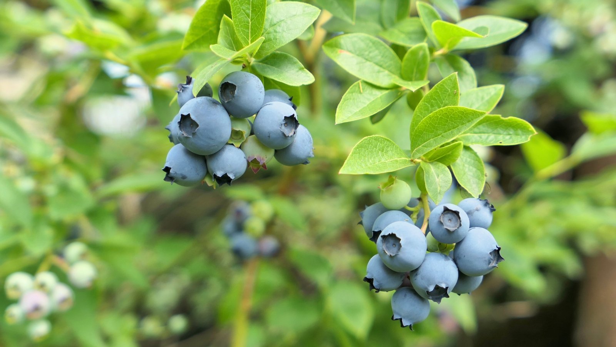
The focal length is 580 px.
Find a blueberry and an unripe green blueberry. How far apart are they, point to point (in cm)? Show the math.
Blueberry: pixel (204, 126), depth ≈ 15.0 cm
Unripe green blueberry: pixel (257, 153), depth ≈ 16.3 cm
Difference across the image ≈ 1.4 cm
Depth difference = 16.3 - 15.0 = 1.3 cm
Straight-line distance = √(difference across the image² + depth difference²) = √(1.4² + 1.3²) = 1.9 cm
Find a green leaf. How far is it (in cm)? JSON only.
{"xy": [365, 58], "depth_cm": 18.3}
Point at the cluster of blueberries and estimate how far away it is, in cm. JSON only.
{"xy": [233, 131], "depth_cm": 16.2}
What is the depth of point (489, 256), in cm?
15.7
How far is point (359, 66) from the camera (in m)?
0.181
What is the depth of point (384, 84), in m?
0.180
